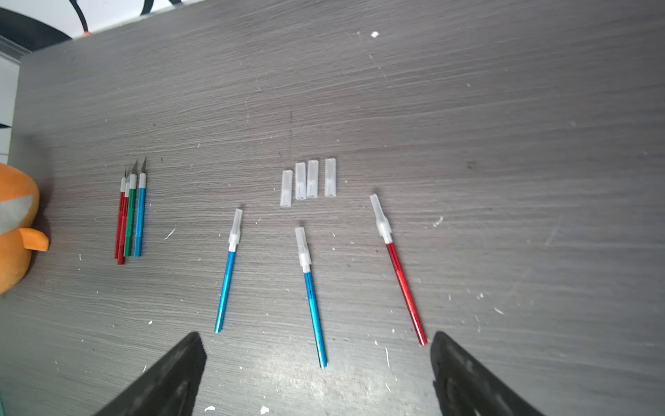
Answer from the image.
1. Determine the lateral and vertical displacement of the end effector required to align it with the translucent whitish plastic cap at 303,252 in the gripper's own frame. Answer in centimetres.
Left 2 cm; down 7 cm
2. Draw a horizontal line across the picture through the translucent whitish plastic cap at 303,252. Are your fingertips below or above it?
Below
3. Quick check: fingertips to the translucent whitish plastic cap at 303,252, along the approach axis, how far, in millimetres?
Roughly 155 mm
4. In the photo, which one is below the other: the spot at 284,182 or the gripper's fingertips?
The gripper's fingertips
